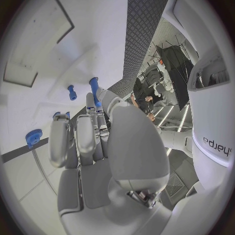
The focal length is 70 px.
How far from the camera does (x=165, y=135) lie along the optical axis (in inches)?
14.23

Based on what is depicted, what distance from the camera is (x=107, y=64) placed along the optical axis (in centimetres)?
12.2

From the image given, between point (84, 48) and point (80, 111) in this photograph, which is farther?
point (80, 111)

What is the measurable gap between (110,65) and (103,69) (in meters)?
0.019

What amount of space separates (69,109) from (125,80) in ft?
0.768

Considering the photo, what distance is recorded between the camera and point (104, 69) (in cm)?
12.9

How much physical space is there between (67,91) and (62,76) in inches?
1.43

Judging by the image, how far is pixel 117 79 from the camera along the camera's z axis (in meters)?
0.213

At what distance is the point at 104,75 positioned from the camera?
149 millimetres

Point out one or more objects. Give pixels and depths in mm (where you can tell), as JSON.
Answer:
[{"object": "peg", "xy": [94, 90], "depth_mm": 123}, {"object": "small blue pin", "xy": [71, 92], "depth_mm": 99}, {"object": "ridged blue knob", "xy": [33, 137]}]

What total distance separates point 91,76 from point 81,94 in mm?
51

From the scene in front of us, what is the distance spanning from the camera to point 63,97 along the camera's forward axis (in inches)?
4.33

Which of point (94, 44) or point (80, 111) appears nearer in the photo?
point (94, 44)

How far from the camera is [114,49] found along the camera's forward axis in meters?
0.096

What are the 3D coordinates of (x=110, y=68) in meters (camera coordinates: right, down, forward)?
(-0.016, -0.091, 0.139)

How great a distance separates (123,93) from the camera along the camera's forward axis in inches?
18.20

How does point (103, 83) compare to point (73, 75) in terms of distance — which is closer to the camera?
point (73, 75)

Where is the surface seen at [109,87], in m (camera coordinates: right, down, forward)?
(-0.029, -0.089, 0.241)
